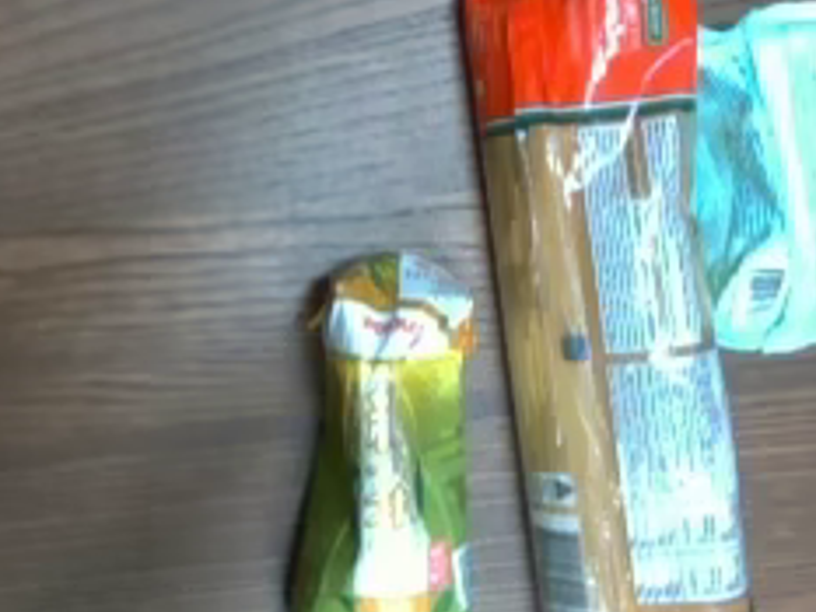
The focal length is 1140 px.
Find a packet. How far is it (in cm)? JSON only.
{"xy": [579, 33], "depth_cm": 37.2}
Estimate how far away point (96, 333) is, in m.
0.395
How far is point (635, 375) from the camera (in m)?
0.368
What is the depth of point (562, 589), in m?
0.389
